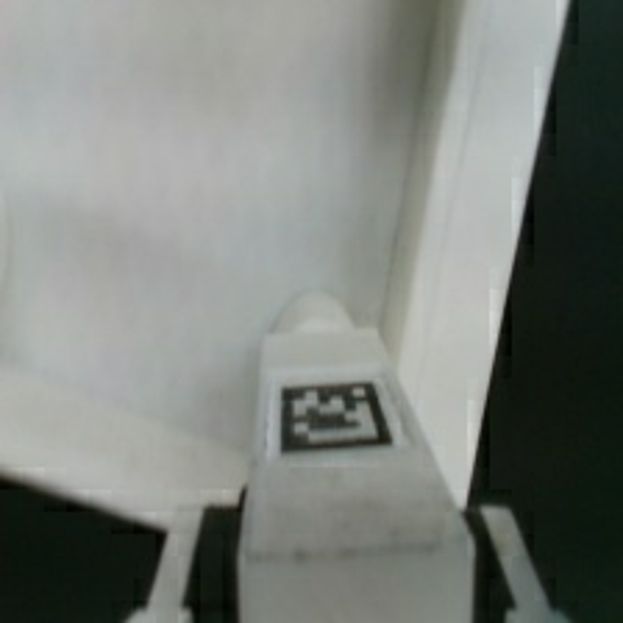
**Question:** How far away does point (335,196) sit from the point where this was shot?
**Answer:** 14.5 cm

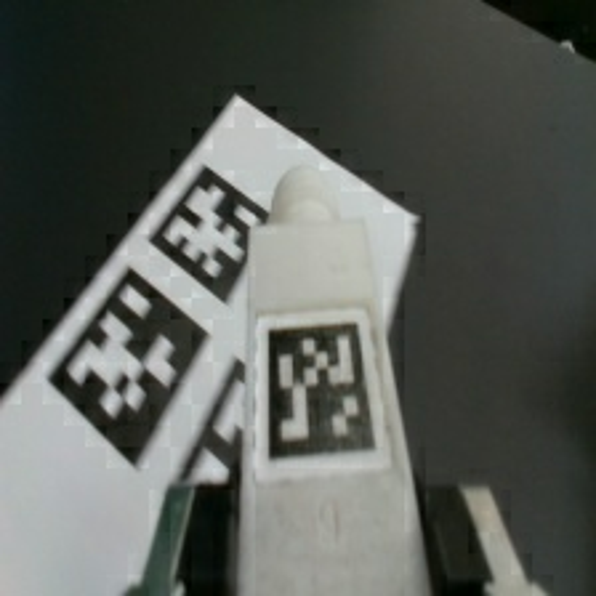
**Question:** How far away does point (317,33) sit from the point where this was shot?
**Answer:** 33.8 cm

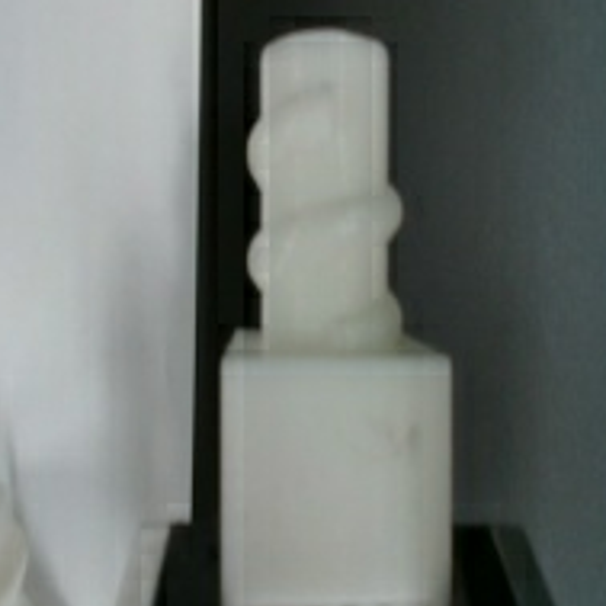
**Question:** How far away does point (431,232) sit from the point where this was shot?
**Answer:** 11.1 cm

